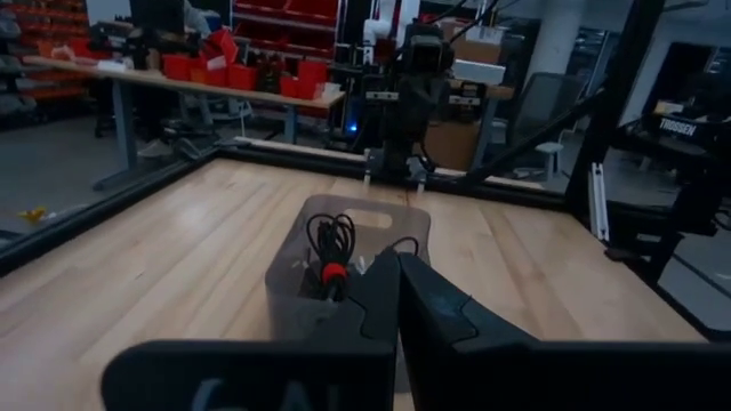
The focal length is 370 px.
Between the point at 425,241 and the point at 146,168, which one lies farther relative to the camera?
the point at 146,168

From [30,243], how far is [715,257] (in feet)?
12.79

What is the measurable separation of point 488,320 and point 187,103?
345.2cm

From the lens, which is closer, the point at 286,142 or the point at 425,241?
the point at 425,241

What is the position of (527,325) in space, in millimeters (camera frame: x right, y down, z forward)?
(167, 123, 386)

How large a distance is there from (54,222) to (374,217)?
1.161ft

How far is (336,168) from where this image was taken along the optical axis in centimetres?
76.0

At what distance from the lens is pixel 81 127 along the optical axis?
363.8 centimetres

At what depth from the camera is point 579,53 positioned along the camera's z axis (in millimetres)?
4577

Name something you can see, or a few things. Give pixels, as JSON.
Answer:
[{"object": "red band", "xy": [332, 275]}]

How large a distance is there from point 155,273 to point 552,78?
9.848 feet

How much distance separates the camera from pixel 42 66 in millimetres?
2100

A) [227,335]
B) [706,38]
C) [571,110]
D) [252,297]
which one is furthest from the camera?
[706,38]

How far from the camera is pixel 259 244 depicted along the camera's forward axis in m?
0.46

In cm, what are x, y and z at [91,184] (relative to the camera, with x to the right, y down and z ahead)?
(-188.8, -16.6, 250.0)

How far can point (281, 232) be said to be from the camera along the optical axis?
1.640 feet

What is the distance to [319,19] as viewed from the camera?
3666 mm

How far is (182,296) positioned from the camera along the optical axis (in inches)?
13.74
